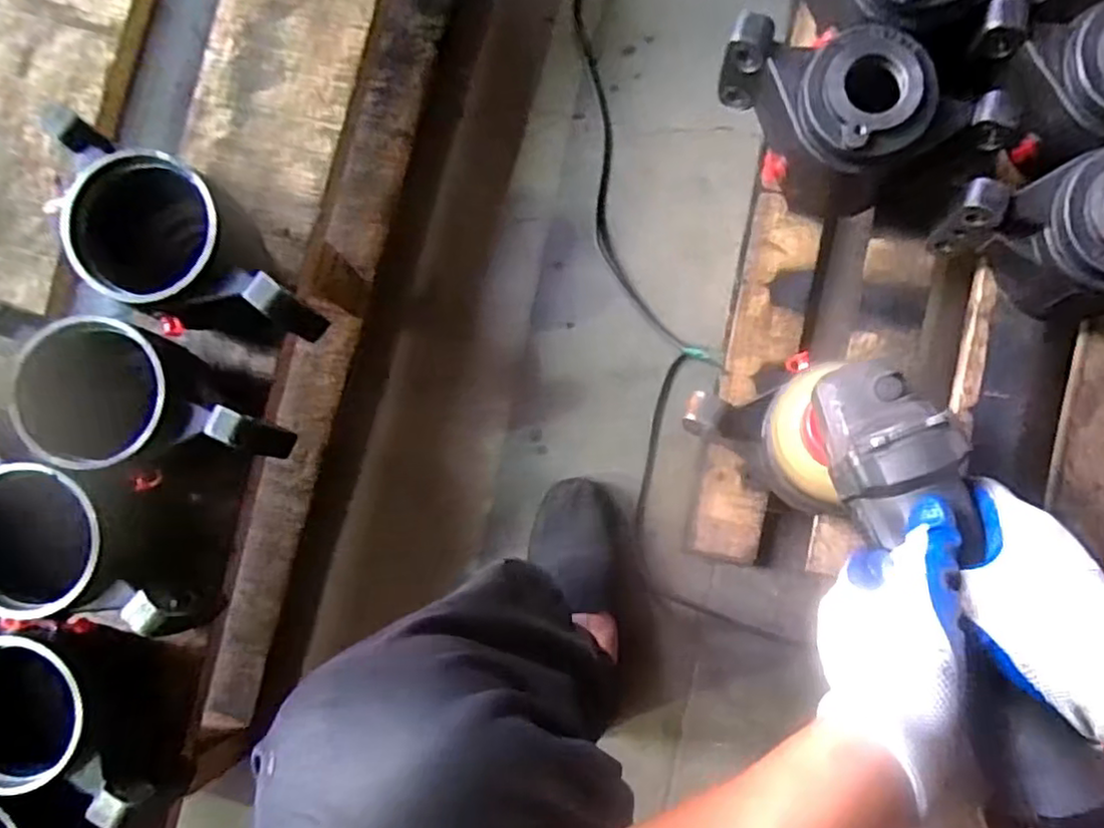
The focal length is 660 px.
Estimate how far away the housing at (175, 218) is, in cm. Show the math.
Opposite edges: (56, 201), (329, 324)
Physical size: about 24.4 cm
Size in the image = sqrt((329 - 56)^2 + (324 - 201)^2) = 299 px
Depth = focal length * physical size / size in the image = 660 * 24.4 / 299 = 53.9 cm
